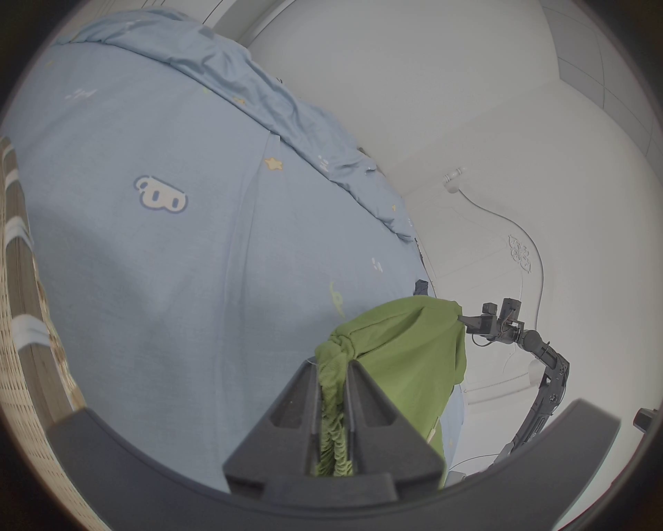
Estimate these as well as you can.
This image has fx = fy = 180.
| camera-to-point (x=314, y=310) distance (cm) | 20.2 |
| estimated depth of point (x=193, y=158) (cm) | 14.9 |
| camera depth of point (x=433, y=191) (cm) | 113.9 |
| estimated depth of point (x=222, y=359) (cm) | 10.8 |
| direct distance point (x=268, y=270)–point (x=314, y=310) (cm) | 6.8 |
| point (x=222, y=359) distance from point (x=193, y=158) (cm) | 20.4 |
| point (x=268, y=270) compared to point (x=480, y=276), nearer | point (x=268, y=270) |
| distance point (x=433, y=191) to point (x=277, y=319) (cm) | 139.0 |
